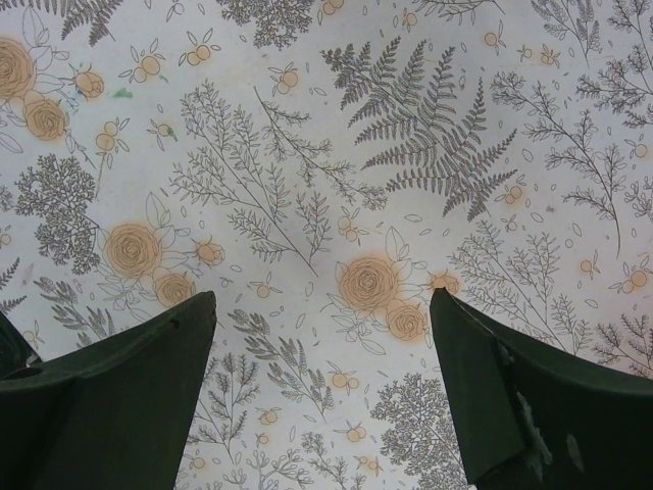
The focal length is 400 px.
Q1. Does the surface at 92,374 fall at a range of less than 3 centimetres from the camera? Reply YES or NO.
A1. NO

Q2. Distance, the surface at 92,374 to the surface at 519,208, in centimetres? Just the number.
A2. 28.7

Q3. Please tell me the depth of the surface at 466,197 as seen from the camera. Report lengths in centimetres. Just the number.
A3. 28.6

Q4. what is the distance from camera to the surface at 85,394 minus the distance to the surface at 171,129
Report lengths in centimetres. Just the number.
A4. -20.6

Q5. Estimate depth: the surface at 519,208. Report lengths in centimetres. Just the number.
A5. 28.8

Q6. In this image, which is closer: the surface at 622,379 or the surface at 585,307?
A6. surface at 622,379

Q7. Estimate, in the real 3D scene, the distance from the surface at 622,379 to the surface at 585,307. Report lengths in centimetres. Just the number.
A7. 26.9

